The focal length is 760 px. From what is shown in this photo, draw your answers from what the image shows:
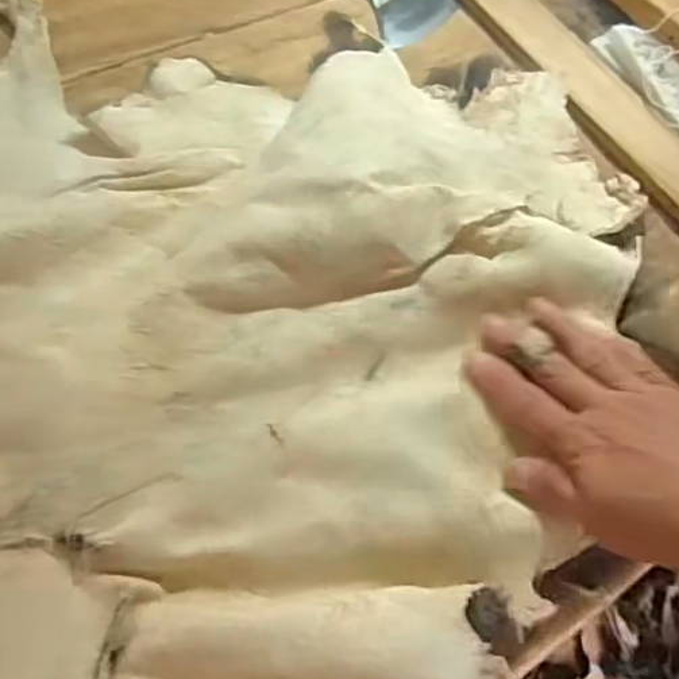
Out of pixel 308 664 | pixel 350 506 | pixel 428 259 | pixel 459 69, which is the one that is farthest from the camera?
pixel 459 69

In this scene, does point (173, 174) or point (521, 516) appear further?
point (173, 174)

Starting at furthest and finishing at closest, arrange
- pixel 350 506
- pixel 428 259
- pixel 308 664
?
pixel 428 259
pixel 350 506
pixel 308 664

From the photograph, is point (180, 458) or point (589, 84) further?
point (589, 84)

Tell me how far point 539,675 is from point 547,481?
3.159ft

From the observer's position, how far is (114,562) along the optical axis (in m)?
0.355

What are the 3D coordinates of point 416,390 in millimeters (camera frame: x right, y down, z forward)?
(39, 24, 388)

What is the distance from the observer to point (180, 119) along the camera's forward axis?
453mm

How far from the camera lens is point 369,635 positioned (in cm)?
32.0

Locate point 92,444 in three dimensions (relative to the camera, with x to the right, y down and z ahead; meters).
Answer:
(-0.113, 0.046, 0.367)

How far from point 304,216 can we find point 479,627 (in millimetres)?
208

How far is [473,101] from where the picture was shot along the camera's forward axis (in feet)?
1.530

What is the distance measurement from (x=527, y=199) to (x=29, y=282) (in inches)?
11.15

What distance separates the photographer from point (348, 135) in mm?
416

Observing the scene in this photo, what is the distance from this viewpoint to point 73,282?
0.406 m

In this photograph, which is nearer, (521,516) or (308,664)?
(308,664)

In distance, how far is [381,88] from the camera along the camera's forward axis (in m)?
0.447

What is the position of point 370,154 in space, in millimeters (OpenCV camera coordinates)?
(17, -103, 410)

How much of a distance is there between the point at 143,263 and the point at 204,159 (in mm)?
78

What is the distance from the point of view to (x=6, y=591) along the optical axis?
1.143 ft

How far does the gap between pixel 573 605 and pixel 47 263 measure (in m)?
0.311

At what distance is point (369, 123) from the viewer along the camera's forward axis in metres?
0.422

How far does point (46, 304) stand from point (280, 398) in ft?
0.430
